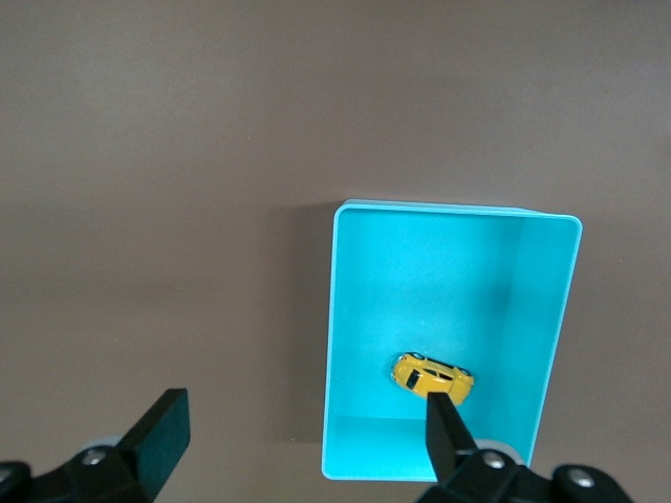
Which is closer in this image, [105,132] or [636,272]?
[105,132]

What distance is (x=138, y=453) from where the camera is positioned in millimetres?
113

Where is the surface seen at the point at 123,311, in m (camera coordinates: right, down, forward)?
(-0.273, 0.075, 0.513)

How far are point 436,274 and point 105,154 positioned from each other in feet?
1.370

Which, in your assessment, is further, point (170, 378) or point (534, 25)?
point (170, 378)

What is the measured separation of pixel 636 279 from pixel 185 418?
56.9 cm

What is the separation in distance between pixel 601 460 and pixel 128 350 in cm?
67.9

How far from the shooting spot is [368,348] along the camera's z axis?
0.532 metres

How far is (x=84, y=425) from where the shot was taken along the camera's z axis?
0.555m

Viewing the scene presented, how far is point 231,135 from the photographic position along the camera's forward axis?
46.1cm

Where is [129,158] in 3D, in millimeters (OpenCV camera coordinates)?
(-241, -109, 465)

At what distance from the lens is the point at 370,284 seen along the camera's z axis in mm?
509

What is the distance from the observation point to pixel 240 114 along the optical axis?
45.5cm

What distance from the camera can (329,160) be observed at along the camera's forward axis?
18.49 inches

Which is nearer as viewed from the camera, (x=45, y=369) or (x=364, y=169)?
(x=364, y=169)

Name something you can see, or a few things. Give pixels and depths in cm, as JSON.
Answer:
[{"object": "car", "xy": [432, 377], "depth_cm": 50.2}]

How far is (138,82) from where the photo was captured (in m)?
0.445

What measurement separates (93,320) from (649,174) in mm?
708
